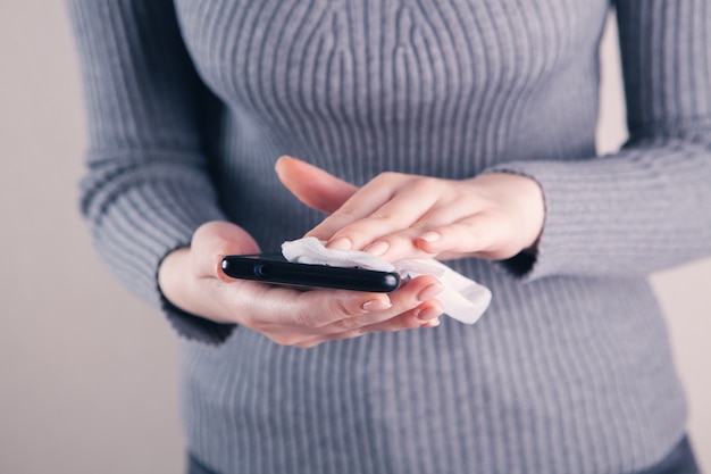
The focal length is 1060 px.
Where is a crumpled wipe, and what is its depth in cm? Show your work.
Pixel: (454, 282)
Edge pixels: (286, 241), (488, 300)
Apparent size = √((488 − 286)² + (300 − 241)²) = 210 px
True size ≈ 10.0 cm
Distance from the camera = focal length × true size ÷ apparent size = 1060 × 10.0 ÷ 210 = 50.5 cm
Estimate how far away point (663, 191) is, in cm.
63.1
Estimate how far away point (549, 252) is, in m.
0.586
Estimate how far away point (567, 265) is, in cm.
60.7
